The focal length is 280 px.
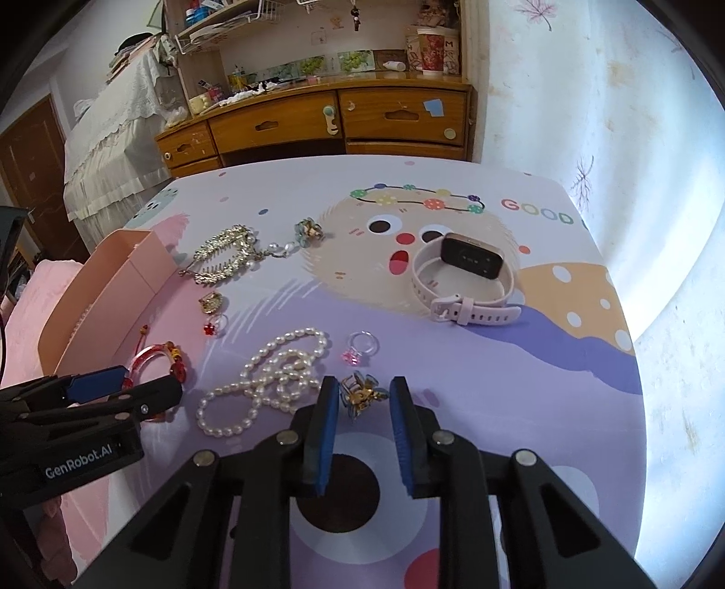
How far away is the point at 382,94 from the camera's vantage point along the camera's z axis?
1.781 feet

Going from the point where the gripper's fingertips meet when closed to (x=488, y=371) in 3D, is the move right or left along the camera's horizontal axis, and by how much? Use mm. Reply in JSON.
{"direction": "right", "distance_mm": 67}

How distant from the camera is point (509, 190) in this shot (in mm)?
250

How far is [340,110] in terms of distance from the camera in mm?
607

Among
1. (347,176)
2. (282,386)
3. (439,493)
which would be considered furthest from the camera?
(347,176)

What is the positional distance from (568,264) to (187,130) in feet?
3.804

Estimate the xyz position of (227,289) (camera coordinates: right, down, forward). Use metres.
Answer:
(-0.105, -0.017, 0.196)

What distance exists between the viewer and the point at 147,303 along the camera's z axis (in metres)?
0.200

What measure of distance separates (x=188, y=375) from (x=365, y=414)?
11.8 centimetres

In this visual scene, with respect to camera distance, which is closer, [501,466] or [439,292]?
[501,466]

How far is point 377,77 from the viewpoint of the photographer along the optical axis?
55.9 centimetres

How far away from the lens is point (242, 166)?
367mm

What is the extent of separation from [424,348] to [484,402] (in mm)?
45

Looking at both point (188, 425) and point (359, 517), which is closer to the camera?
point (359, 517)

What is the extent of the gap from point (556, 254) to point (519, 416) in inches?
5.70

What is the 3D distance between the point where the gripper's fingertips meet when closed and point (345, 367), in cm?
2.4

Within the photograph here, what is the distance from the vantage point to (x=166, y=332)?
17.7 centimetres

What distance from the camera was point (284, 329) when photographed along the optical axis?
0.553 feet

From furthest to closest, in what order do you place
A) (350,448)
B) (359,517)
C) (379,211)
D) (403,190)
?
(403,190) → (379,211) → (350,448) → (359,517)

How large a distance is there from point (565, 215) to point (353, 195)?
0.736ft

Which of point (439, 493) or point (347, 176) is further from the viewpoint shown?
point (347, 176)

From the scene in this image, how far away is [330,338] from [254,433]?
70 mm

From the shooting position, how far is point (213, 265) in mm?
216

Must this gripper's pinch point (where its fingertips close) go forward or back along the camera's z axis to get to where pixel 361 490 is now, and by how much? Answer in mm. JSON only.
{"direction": "back", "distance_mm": 20}

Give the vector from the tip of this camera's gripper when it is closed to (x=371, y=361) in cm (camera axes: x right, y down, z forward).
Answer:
(0.3, -1.0, 2.0)

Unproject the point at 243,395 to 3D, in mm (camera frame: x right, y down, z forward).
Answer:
(-69, 48, 143)

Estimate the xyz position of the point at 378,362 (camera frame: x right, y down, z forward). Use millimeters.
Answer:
(8, 27, 149)
